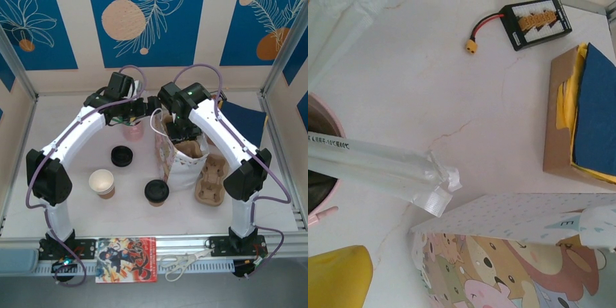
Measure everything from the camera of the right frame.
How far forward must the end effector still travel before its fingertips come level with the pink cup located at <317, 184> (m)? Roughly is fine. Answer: 0.08 meters.
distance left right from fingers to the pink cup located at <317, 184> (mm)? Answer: Left 121 millimeters.
